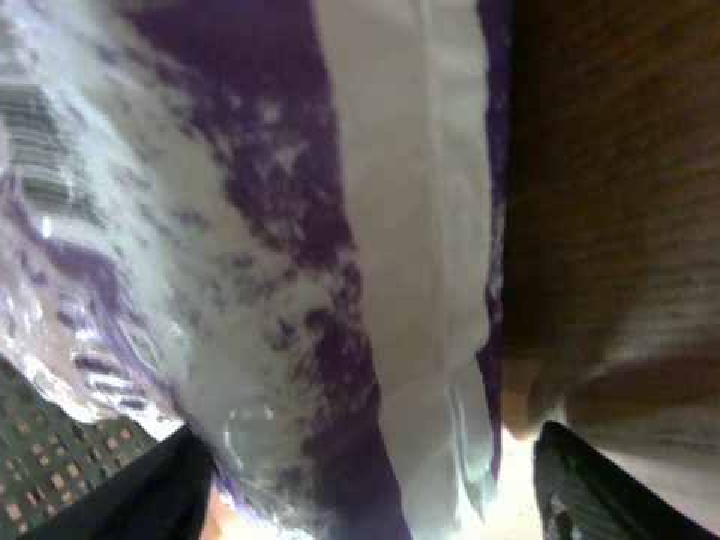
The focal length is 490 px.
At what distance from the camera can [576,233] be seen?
7.6 centimetres

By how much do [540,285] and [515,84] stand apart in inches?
1.37

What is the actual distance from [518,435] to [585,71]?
0.080m

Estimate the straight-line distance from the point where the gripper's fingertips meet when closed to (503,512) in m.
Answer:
0.057

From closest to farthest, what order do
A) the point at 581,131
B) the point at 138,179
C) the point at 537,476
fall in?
the point at 138,179
the point at 581,131
the point at 537,476

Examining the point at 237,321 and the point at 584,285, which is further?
the point at 584,285

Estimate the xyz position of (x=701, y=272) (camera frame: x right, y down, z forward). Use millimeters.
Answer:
(46, 0, 64)

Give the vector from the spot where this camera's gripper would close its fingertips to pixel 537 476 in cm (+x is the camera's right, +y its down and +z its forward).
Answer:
(3.5, 0.7, 0.3)

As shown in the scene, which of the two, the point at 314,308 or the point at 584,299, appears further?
the point at 584,299

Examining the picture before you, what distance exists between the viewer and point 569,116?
0.068 m

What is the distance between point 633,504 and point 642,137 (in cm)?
4.8

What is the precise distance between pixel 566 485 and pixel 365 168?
0.067 metres

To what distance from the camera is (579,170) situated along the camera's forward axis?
7.0cm

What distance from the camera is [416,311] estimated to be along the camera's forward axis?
0.062 metres

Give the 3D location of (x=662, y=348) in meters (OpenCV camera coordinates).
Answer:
(0.047, 0.012, 0.074)

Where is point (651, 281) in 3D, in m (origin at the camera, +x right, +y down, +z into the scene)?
(0.043, 0.002, 0.070)

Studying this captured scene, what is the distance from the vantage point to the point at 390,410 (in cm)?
6.7

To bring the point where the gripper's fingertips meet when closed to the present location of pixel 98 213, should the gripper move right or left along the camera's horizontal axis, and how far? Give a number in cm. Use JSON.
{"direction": "left", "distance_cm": 2.9}

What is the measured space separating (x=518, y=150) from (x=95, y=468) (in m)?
0.677

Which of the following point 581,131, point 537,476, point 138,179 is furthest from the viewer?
point 537,476

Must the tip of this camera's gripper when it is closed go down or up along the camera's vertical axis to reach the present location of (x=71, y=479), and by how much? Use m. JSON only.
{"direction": "down", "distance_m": 0.215}

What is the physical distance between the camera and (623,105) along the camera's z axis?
0.062 m

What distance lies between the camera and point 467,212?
0.061m

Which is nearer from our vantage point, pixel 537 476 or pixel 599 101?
pixel 599 101

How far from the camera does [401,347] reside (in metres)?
0.064

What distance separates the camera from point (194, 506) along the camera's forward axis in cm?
8.1
